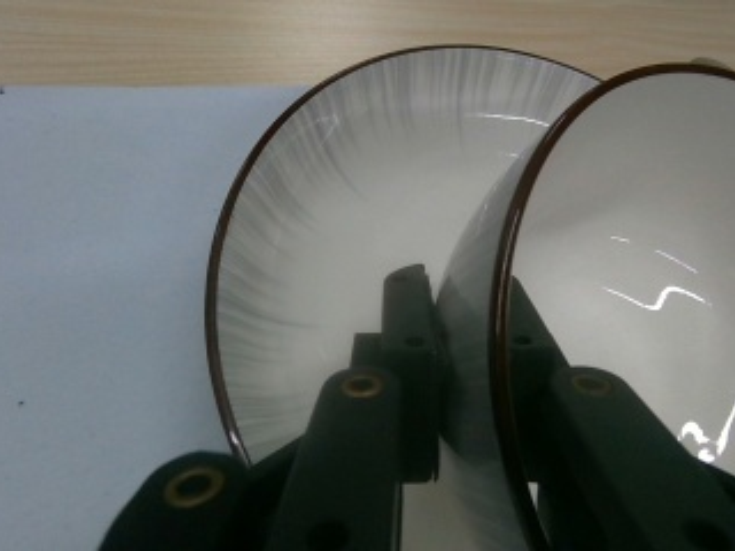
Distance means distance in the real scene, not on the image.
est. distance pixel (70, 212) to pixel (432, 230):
4 in
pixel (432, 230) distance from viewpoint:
6 in
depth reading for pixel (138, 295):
5 in
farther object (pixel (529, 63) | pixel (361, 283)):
pixel (529, 63)
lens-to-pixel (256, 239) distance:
5 in
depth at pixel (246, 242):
5 in
